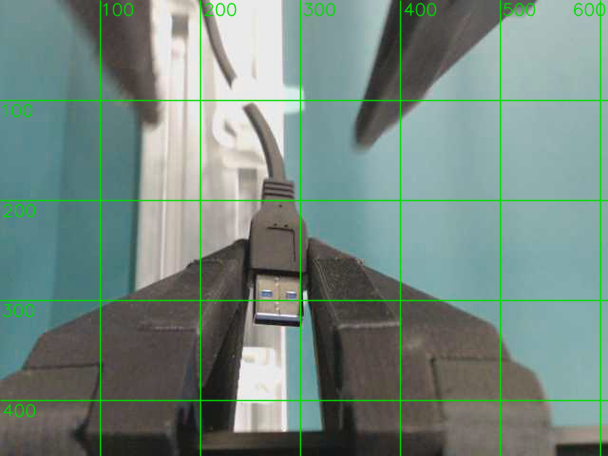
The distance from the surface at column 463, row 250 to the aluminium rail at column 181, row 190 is 13 cm.
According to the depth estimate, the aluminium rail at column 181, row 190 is 25 cm from the camera.
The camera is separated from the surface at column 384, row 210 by 27 cm.
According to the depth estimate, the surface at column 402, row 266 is 27 cm from the camera.
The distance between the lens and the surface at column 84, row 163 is 28 cm.
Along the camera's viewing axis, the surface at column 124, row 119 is 28 cm out.
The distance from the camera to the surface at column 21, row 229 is 27 cm.
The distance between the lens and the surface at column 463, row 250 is 27 cm.
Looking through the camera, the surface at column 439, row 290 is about 27 cm away.
